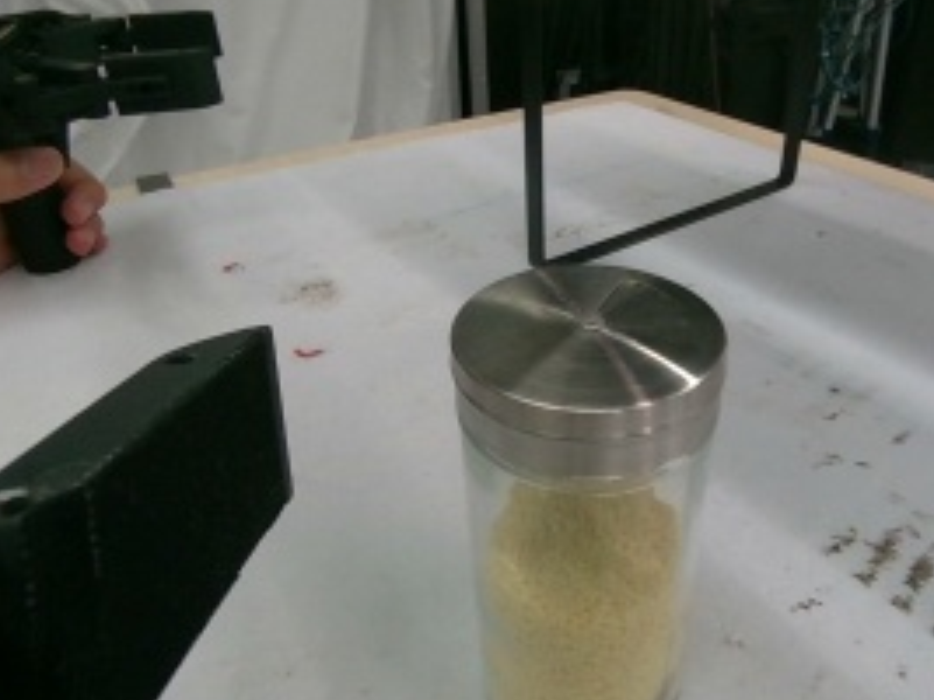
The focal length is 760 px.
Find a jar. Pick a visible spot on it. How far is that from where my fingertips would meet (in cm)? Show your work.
Where the fingertips would meet: pixel (643, 350), depth ≈ 11.2 cm
Jar: pixel (585, 481), depth ≈ 12.3 cm
Forward = object depth - fingertip depth = 12.3 - 11.2 = 1.1 cm
Right of the fingertips ≈ -0.8 cm
Down from the fingertips ≈ 2.2 cm
Straight-line distance = √(forward² + right² + down²) = √(1.1² + (-0.8)² + 2.2²) = 2.6 cm
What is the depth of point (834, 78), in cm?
220.0
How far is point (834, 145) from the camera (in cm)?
244.2
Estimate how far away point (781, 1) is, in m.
1.935
